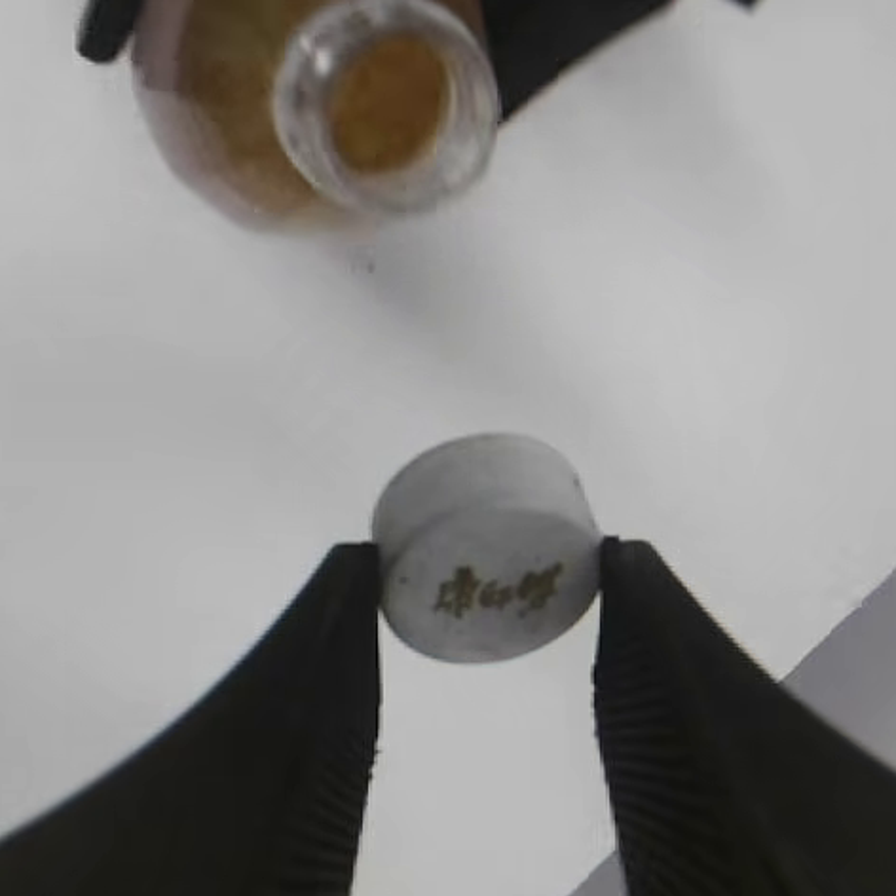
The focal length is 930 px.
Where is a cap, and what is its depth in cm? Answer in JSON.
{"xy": [483, 551], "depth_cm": 10.2}
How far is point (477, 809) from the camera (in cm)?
47.3
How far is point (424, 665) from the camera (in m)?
0.43
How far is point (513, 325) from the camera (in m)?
0.38
